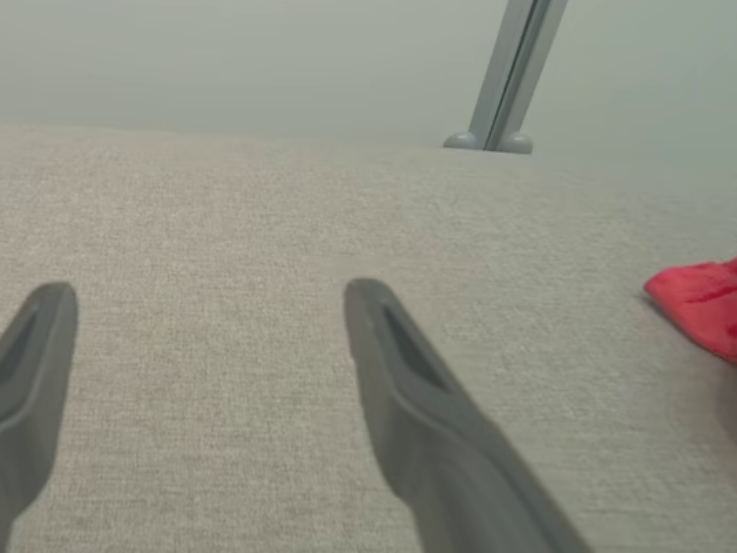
* **camera-to-pixel (586, 387) distance:** 11.3 inches.
* **pixel (659, 245) depth value:** 15.6 inches.
* **measured depth of pixel (156, 447):** 8.6 inches.
* **pixel (415, 41) depth:** 30.8 inches.
* **pixel (124, 420) or pixel (513, 125) farther away:** Pixel (513, 125).
* **pixel (356, 36) depth:** 29.9 inches.
* **range pixel (513, 125) to pixel (124, 420):** 29.6 inches.
